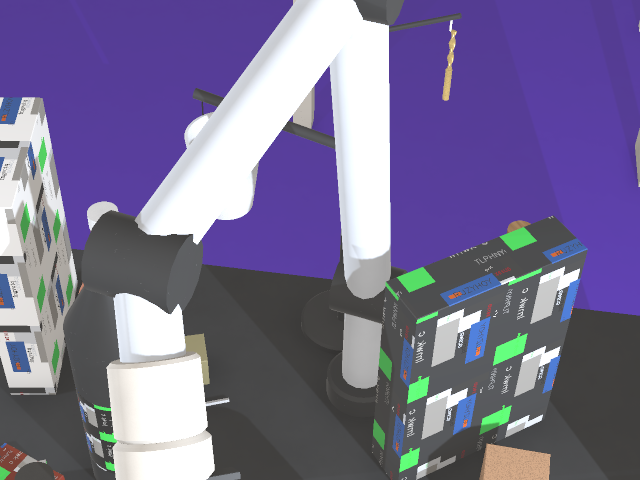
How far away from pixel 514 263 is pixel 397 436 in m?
0.228

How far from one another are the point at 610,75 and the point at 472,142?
0.543m

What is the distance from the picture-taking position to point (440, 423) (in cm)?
118.4

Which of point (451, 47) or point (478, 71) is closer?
point (451, 47)

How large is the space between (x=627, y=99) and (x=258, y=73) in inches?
103.24

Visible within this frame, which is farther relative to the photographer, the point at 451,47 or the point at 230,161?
the point at 451,47

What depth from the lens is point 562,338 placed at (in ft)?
3.932

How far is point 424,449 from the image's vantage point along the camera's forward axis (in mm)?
1203

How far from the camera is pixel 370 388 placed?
1.284 meters

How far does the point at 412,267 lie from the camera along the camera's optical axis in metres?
2.749

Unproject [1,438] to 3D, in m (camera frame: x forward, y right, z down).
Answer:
(1.268, -0.357, 0.223)

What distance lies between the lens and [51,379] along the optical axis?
50.91 inches

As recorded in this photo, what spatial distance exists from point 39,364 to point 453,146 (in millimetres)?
1973

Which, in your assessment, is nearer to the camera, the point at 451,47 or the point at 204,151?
the point at 204,151

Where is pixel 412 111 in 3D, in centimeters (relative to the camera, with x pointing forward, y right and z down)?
(319.1, 26.1, -36.3)

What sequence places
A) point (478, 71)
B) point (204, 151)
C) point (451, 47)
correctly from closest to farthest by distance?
1. point (204, 151)
2. point (451, 47)
3. point (478, 71)

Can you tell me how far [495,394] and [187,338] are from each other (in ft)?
1.198

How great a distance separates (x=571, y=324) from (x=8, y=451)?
71.2cm

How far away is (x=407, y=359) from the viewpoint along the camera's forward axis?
1.087 m

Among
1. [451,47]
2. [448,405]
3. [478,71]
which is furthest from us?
[478,71]

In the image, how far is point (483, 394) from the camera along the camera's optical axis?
1190 mm

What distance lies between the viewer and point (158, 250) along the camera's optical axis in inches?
31.38

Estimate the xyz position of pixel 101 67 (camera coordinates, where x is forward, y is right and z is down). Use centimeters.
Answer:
(331.6, -64.1, -50.6)
